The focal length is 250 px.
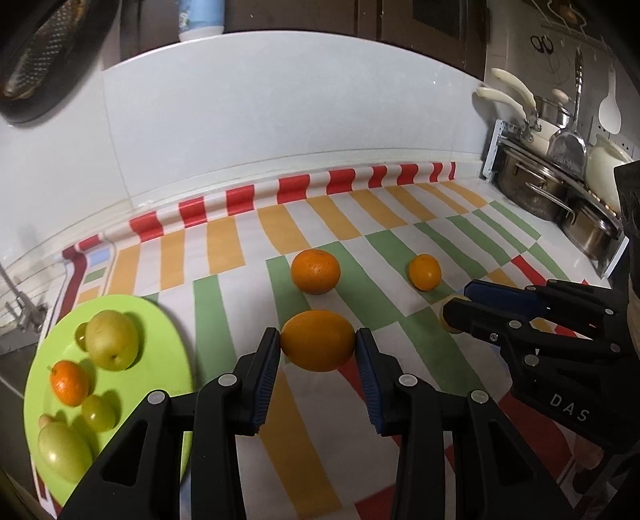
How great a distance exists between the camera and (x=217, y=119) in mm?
241

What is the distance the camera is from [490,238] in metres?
0.293

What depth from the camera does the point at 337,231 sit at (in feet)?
0.945

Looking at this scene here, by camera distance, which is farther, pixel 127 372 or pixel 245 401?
pixel 127 372

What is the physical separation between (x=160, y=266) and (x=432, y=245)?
12.73 inches

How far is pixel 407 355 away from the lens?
0.174 metres

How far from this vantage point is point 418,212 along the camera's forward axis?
13.06 inches

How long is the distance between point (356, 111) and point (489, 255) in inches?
10.84

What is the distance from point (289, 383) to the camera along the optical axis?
15.8 cm

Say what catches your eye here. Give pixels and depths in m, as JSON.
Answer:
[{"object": "orange", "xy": [318, 339], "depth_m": 0.111}, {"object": "green plate", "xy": [165, 322], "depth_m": 0.168}]

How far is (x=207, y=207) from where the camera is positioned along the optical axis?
0.288 m

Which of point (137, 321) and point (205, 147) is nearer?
point (137, 321)

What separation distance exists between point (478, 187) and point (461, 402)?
0.530 metres

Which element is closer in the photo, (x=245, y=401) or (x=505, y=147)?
(x=245, y=401)

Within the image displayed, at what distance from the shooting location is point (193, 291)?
0.217 meters

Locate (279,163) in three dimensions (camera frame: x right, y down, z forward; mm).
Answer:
(-52, -151, 317)

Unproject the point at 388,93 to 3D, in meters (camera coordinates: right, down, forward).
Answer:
(0.110, -0.277, 0.295)

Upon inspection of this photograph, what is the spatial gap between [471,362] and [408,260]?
128 millimetres
